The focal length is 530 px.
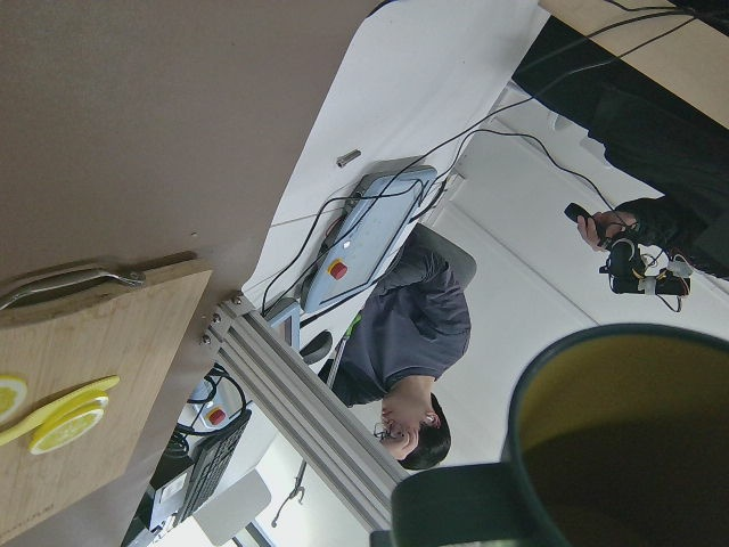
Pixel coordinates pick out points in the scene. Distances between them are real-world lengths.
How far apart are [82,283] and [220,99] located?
0.15m

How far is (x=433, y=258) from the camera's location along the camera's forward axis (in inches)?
59.97

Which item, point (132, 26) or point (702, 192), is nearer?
point (132, 26)

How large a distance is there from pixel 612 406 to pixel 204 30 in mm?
268

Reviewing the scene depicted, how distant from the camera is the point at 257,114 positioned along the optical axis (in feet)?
1.21

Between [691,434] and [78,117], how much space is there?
0.970ft

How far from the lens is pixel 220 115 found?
1.119ft

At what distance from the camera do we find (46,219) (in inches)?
11.67

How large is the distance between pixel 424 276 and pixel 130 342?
113.9cm

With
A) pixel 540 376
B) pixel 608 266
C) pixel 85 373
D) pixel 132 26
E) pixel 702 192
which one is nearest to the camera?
pixel 540 376

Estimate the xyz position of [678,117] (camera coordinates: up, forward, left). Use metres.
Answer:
(0.316, 1.051, -0.623)

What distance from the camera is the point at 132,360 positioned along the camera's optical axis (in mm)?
442

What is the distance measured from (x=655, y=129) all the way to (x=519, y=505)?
1.17 meters

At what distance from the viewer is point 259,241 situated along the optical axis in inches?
19.14

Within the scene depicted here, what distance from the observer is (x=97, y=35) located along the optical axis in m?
0.24

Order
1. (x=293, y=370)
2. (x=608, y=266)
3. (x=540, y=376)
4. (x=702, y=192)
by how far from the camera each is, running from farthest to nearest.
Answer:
(x=702, y=192)
(x=608, y=266)
(x=293, y=370)
(x=540, y=376)

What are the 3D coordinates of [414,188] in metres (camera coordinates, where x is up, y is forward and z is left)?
(0.154, 0.928, -0.086)

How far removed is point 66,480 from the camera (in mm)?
506

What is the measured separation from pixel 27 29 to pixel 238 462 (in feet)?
4.78

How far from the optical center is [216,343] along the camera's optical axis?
1.716 ft

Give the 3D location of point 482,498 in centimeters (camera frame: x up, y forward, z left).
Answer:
(-5.2, 12.5, -2.8)

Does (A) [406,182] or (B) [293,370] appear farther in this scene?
(A) [406,182]

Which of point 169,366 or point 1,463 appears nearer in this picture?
point 1,463
